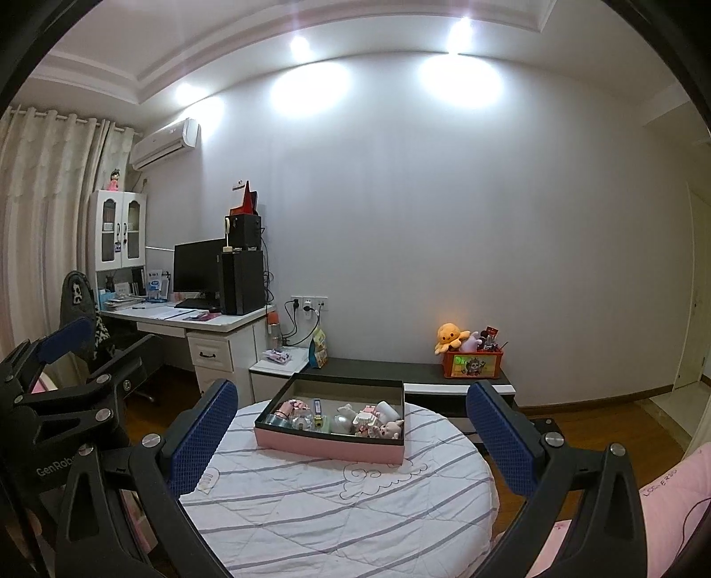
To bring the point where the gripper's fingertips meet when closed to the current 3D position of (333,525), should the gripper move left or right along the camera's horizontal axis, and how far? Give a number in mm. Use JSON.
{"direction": "left", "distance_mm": 23}

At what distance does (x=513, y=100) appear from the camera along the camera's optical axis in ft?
3.92

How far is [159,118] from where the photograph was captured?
1739 mm

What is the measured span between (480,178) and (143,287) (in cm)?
281.1

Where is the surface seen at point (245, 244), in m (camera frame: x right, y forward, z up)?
(-0.597, 1.464, 0.341)

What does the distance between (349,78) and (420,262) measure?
1.38 m

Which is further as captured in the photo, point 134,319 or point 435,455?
point 134,319

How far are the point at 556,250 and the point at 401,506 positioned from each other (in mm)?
1691

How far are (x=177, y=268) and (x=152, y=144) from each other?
123.5 centimetres

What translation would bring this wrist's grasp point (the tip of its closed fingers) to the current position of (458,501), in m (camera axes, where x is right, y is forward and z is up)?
(0.163, 0.181, -0.260)

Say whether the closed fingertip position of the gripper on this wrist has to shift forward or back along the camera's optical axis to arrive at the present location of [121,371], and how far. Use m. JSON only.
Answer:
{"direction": "back", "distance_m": 0.039}

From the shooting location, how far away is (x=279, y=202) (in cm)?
164.4

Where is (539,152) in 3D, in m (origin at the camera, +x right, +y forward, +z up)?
(1.212, 1.234, 0.973)

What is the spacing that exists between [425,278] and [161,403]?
2.07 metres

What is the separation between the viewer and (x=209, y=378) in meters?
1.34

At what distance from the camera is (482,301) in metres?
1.48

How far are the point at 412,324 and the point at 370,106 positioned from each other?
141.8 cm

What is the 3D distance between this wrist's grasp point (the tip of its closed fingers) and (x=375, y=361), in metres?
1.58

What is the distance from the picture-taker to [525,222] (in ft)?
4.42

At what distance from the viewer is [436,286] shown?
60.14 inches

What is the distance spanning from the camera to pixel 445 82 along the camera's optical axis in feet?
4.20

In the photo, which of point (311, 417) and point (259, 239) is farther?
point (259, 239)

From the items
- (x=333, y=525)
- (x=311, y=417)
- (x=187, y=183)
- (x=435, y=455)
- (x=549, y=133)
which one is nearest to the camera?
(x=333, y=525)

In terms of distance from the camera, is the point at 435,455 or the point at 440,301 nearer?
the point at 435,455

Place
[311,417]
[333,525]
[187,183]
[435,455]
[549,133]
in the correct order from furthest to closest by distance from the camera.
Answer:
[187,183] > [549,133] > [311,417] > [435,455] > [333,525]

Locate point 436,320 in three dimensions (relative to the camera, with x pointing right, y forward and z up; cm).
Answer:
(51.1, 155.9, -9.3)

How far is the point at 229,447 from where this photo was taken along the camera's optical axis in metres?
0.44
